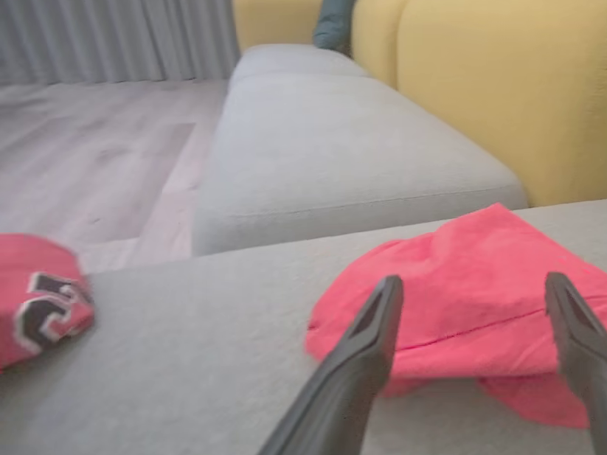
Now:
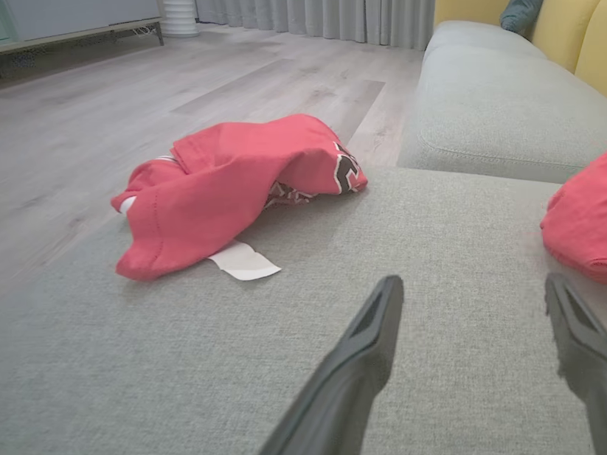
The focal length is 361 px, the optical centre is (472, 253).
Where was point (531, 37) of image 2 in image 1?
[350, 53]
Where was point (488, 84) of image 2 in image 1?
[292, 121]
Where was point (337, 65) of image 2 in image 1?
[130, 113]
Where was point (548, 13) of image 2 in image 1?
[359, 28]
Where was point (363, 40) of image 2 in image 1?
[161, 78]
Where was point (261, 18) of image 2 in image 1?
[18, 72]
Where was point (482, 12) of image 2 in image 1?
[292, 31]
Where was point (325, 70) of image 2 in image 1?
[114, 122]
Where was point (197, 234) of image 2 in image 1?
out of view
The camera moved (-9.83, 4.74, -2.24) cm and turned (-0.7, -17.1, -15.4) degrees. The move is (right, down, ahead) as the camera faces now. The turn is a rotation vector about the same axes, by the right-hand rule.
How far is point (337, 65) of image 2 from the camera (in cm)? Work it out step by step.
In image 1: (130, 113)
Lens distortion: too large to triangulate
Estimated depth ≈ 242.1 cm
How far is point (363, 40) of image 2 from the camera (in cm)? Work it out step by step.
In image 1: (161, 78)
Lens distortion: too large to triangulate
Estimated depth ≈ 332.4 cm
